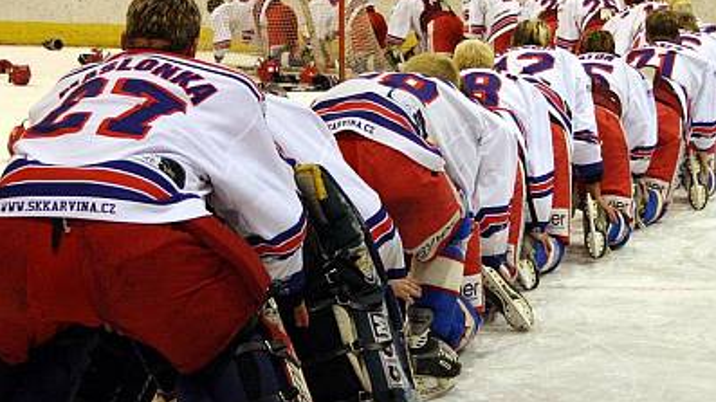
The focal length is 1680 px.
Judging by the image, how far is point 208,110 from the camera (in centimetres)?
287

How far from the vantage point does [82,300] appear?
2.74m

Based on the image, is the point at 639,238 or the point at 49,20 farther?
the point at 49,20

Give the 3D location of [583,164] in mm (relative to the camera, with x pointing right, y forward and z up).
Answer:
(789, 5859, 126)

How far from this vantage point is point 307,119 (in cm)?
338

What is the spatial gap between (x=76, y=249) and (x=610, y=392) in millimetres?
1718

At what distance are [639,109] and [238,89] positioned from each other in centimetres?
368

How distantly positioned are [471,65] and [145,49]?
2306 millimetres

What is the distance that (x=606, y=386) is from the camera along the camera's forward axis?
4.08 metres

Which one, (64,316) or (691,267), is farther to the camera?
(691,267)

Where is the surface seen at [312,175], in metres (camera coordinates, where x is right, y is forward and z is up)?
(-0.09, 3.21, 0.05)

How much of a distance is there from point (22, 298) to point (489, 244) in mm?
2067

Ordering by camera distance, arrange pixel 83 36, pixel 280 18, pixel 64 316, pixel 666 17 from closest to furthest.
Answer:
pixel 64 316 < pixel 666 17 < pixel 280 18 < pixel 83 36

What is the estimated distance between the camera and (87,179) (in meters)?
2.74

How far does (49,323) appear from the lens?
9.14 feet

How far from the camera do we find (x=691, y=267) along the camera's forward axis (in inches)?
227

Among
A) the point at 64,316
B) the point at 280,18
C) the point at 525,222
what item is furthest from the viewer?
the point at 280,18

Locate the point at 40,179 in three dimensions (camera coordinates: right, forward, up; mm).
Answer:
(-522, 2758, 36)

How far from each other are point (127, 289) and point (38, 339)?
22cm

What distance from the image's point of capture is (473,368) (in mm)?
4236

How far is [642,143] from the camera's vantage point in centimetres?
642

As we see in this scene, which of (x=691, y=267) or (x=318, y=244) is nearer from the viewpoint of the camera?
(x=318, y=244)

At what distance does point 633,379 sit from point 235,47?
339 inches
